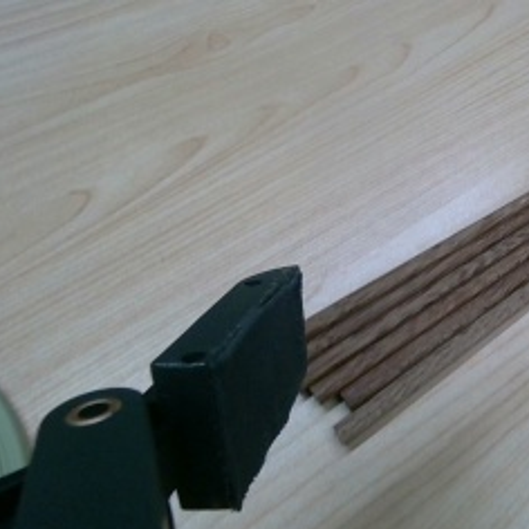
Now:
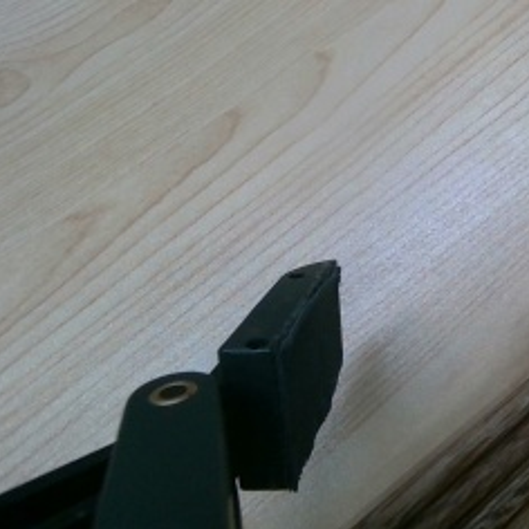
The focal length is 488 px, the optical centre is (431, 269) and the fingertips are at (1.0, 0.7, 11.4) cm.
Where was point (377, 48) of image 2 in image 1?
[437, 45]
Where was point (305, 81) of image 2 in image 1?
[396, 57]
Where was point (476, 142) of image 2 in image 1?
[492, 96]
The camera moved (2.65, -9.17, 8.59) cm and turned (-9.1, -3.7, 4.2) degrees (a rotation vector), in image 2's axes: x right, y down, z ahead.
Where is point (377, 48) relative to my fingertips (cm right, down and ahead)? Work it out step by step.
Match in image 1: (437, 45)
Lens distortion: small
Without the rotation = (437, 45) rotated by (9.1, 3.7, -4.2) degrees = (450, -59)
Disparity in y = -59 - 48 = -107 px
Pixels from centre = -59 - 269 = -328 px
Depth = (focal length · move down - pixels from centre · move ahead) / disparity = (488 · (-9.17) - (-328) · 8.59) / (-107) = (-4474.96 - (-2817.52)) / (-107) = -1657.44 / (-107) = 15.5 cm
Right of the camera = (x - centre x) · depth / focal length = (377 - 431) · 15.5 / 488 = -1.7 cm
Down from the camera = (y - centre y) · depth / focal length = (48 - 269) · 15.5 / 488 = -7.0 cm
From the fingertips = (right, down, depth) - fingertips = (-1.7, -7.0, 15.5) - (1.0, 0.7, 11.4) = (-2.7, -7.7, 4.1) cm
Between the fingers? no
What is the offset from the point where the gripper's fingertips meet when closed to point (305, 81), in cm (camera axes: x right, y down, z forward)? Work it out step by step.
Match in image 1: (396, 57)
Lens distortion: small
Without the rotation = (396, 57) rotated by (9.1, 3.7, -4.2) degrees = (406, -39)
Disparity in y = -39 - 81 = -120 px
Pixels from centre = -39 - 269 = -308 px
Depth = (focal length · move down - pixels from centre · move ahead) / disparity = (488 · (-9.17) - (-308) · 8.59) / (-120) = (-4474.96 - (-2645.72)) / (-120) = -1829.24 / (-120) = 15.2 cm
Right of the camera = (x - centre x) · depth / focal length = (305 - 431) · 15.2 / 488 = -3.9 cm
Down from the camera = (y - centre y) · depth / focal length = (81 - 269) · 15.2 / 488 = -5.9 cm
From the fingertips = (right, down, depth) - fingertips = (-3.9, -5.9, 15.2) - (1.0, 0.7, 11.4) = (-4.9, -6.6, 3.8) cm
Between the fingers? no
